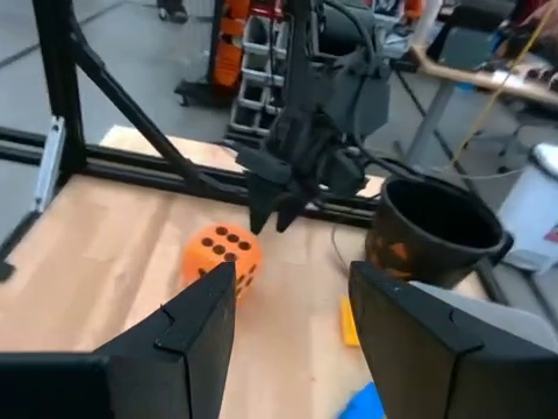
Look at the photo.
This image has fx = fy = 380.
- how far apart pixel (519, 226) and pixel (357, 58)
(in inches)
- Just about 79.1 in.
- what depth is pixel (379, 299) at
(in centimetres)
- Its depth is about 8.5 cm.
